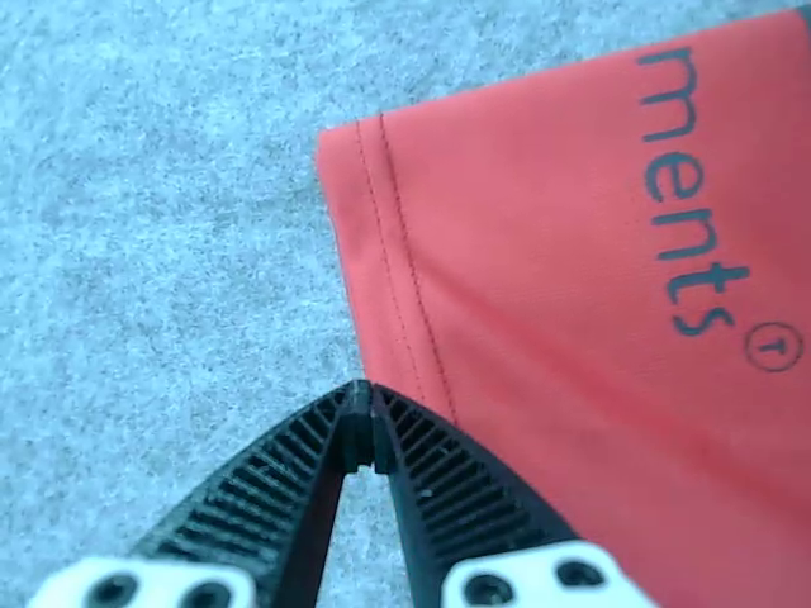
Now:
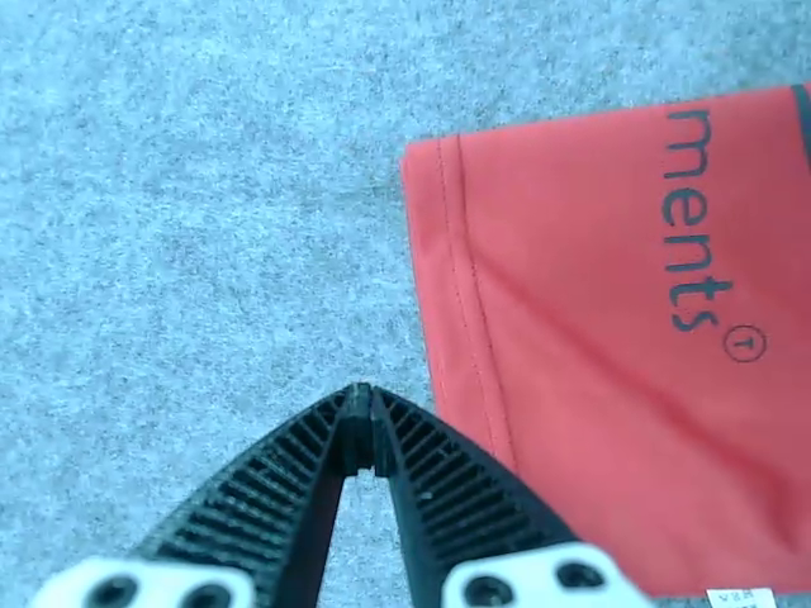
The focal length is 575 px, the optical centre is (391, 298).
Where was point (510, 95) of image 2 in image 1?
[445, 65]
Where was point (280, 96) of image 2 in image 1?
[183, 97]
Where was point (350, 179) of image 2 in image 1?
[266, 183]
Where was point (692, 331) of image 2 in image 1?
[700, 335]
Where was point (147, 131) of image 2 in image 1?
[43, 152]
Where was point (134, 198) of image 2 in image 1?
[32, 229]
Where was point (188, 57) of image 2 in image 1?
[82, 65]
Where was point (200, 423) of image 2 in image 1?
[114, 490]
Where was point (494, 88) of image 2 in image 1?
[427, 58]
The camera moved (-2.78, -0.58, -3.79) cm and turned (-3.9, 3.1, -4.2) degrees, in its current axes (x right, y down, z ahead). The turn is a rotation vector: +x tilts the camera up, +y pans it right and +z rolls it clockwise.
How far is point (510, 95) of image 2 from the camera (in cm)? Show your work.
Match in image 1: (445, 65)
Lens distortion: small
Without the rotation = (445, 65) rotated by (3.9, -3.1, 4.2) degrees = (434, 23)
Shift in x = 434 − 510 = -76 px
Pixels from centre = 434 − 391 = 43 px
Depth = (focal length × move right − pixels from centre × move ahead) ÷ shift = (575 × (-2.78) − 43 × (-3.79)) ÷ (-76) = (-1598.5 − (-162.97)) ÷ (-76) = -1435.53 ÷ (-76) = 18.9 cm
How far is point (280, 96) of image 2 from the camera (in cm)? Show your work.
Match in image 1: (183, 97)
Lens distortion: small
Without the rotation = (183, 97) rotated by (3.9, -3.1, 4.2) degrees = (158, 30)
Shift in x = 158 − 280 = -122 px
Pixels from centre = 158 − 391 = -233 px
Depth = (focal length × move right − pixels from centre × move ahead) ÷ shift = (575 × (-2.78) − (-233) × (-3.79)) ÷ (-122) = (-1598.5 − 883.07) ÷ (-122) = -2481.57 ÷ (-122) = 20.3 cm
